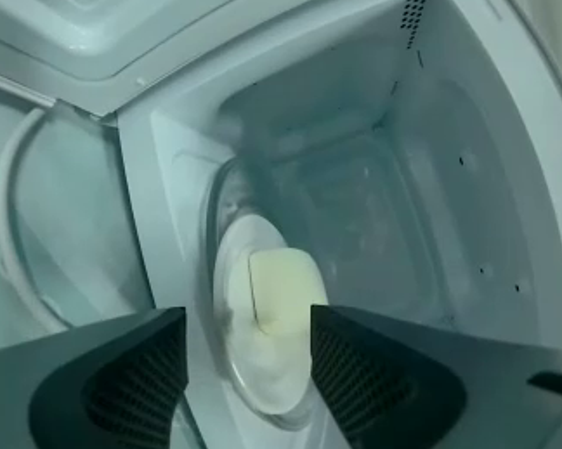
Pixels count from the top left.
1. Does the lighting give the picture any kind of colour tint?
Yes, the whole scene has a cool, bluish-green tint.
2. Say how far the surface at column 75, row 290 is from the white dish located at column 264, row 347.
11.3cm
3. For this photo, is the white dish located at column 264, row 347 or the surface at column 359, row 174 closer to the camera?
the white dish located at column 264, row 347
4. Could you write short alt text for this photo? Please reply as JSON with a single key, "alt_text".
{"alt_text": "Gripper fingers reaching toward a pale yellow block on a white oval dish inside an open appliance"}
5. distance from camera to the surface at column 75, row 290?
11.4cm
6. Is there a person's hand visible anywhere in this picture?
No, there's no hand in view.
